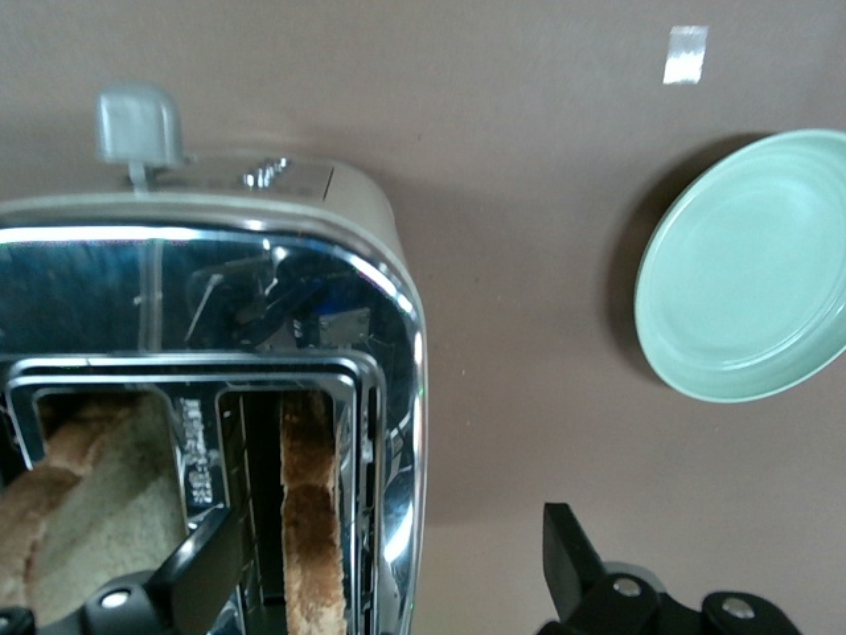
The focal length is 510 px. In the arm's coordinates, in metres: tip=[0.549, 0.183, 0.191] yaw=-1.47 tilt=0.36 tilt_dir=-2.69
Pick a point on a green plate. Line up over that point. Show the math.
Green plate: at (742, 291)
Spot straight below the gripper: (391, 479)
Error right in the picture ≈ 0.271 m
Error up in the picture ≈ -0.012 m (measured in the arm's xy plane; from this camera angle, the point appears above the landing spot)
Picture right, in the arm's axes = (cos(yaw), sin(yaw)) = (cos(-1.47), sin(-1.47)) = (0.101, -0.995)
Picture up, in the arm's axes = (-sin(yaw), cos(yaw)) = (0.995, 0.101)
Move = error right × picture right + error up × picture up = 0.271 × (0.101, -0.995) + (-0.012) × (0.995, 0.101) = (0.015, -0.271) m
Goal = tip + move = (0.549, 0.183) + (0.015, -0.271) = (0.564, -0.088) m
Distance to move = √(0.015² + (-0.271)²) = 0.271 m
Lined up before moving (within 0.02 m)? 0.271 ≥ 0.02, so no
